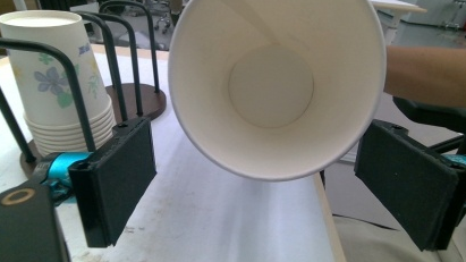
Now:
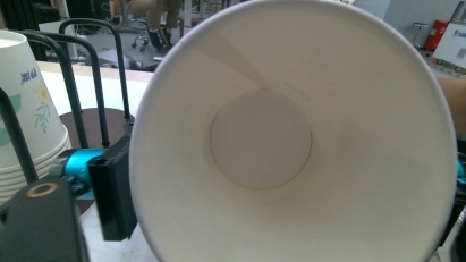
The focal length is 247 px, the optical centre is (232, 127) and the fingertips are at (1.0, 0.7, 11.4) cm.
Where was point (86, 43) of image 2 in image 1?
[125, 21]
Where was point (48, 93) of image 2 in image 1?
[97, 65]
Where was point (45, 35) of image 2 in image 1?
[94, 15]
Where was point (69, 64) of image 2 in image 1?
[112, 39]
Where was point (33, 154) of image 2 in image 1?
[89, 115]
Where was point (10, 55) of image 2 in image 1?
[70, 31]
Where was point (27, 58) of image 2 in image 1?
[82, 34]
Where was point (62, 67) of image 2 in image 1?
[106, 43]
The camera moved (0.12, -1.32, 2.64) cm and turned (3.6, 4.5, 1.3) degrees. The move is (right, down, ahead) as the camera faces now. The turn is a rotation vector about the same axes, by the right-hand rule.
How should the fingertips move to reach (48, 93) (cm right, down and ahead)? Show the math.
In image 1: (97, 65)
Lens distortion: small
With the camera's turn undone = (97, 65) rotated by (-3.6, -4.5, -1.3) degrees = (71, 82)
Parallax in x = 71 - 48 = 23 px
Pixels from centre = 71 - 232 = -161 px
Depth = (focal length · move right - pixels from centre · move ahead) / parallax = (247 · 0.12 - (-161) · 2.64) / 23 = (29.64 - (-425.04)) / 23 = 454.68 / 23 = 19.8 cm
Right of the camera ≈ -15.0 cm
Down from the camera ≈ -2.7 cm
Offset = (right, down, depth) - fingertips = (-15.0, -2.7, 19.8) - (1.0, 0.7, 11.4) = (-16.0, -3.4, 8.4) cm
Is that point where the fingertips would close? no
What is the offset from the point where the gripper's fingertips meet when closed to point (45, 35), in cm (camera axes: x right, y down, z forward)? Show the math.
In image 1: (94, 15)
Lens distortion: small
With the camera's turn undone = (94, 15) rotated by (-3.6, -4.5, -1.3) degrees = (69, 32)
Parallax in x = 69 - 45 = 24 px
Pixels from centre = 69 - 232 = -163 px
Depth = (focal length · move right - pixels from centre · move ahead) / parallax = (247 · 0.12 - (-163) · 2.64) / 24 = (29.64 - (-430.32)) / 24 = 459.96 / 24 = 19.2 cm
Right of the camera ≈ -14.7 cm
Down from the camera ≈ -7.2 cm
Offset = (right, down, depth) - fingertips = (-14.7, -7.2, 19.2) - (1.0, 0.7, 11.4) = (-15.7, -7.9, 7.8) cm
Is that point where the fingertips would close? no
